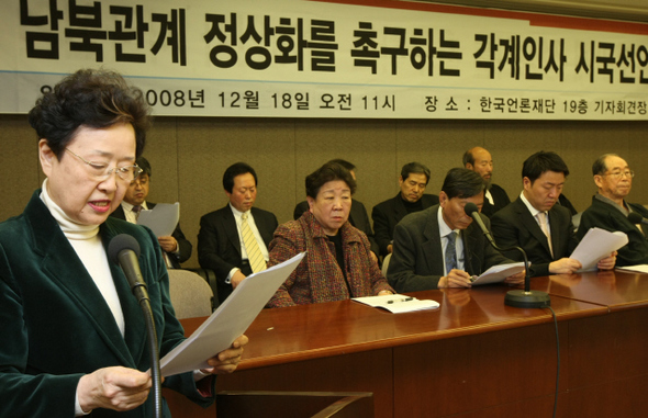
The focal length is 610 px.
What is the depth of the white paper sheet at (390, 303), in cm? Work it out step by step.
Endpoints: (351, 299), (439, 306)
Actual size: about 35.5 cm
Size in the image = sqrt((439 - 351)^2 + (306 - 299)^2) = 88 px
Distance from the camera = focal length * actual size / size in the image = 610 * 35.5 / 88 = 246.1 cm
